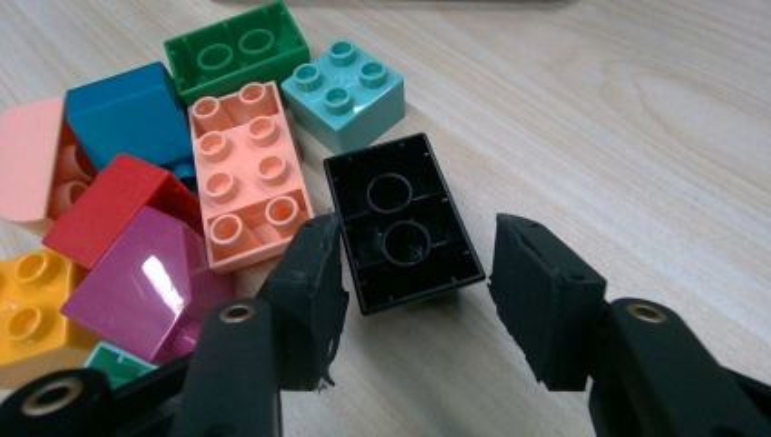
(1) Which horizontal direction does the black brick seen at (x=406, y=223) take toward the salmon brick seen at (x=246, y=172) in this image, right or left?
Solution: left
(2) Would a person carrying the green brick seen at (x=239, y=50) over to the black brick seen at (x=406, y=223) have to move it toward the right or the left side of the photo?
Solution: right
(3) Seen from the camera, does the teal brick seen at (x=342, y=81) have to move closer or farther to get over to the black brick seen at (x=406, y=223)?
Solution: closer
